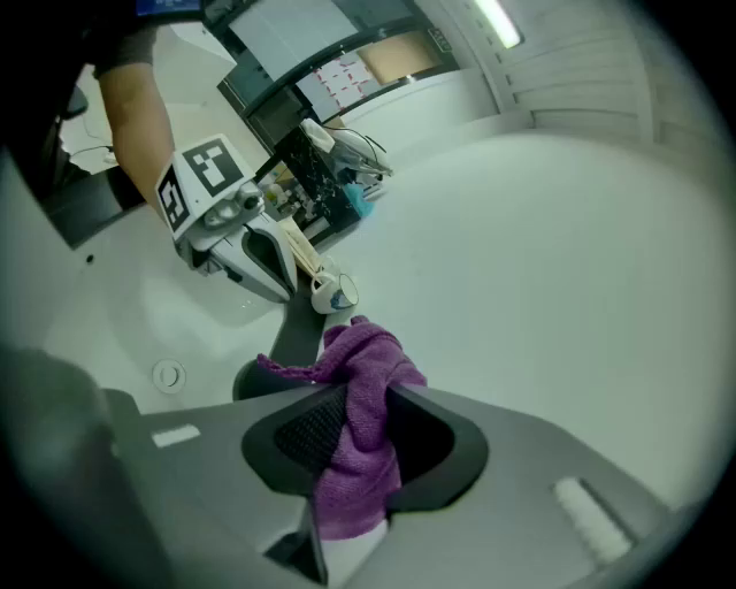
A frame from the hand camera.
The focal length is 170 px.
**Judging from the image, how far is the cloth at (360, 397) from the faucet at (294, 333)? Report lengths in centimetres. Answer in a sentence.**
The vector from the cloth at (360, 397) to the faucet at (294, 333) has a length of 26.8 cm.

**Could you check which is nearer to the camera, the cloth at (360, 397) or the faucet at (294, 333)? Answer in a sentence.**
Between the cloth at (360, 397) and the faucet at (294, 333), the one more in the foreground is the cloth.

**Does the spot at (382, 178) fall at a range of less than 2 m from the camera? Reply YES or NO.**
YES.

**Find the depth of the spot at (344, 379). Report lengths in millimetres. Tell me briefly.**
The spot at (344, 379) is at a depth of 104 mm.

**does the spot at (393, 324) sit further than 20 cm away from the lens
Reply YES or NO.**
YES.

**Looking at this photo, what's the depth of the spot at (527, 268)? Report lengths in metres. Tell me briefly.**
The spot at (527, 268) is at a depth of 0.236 m.

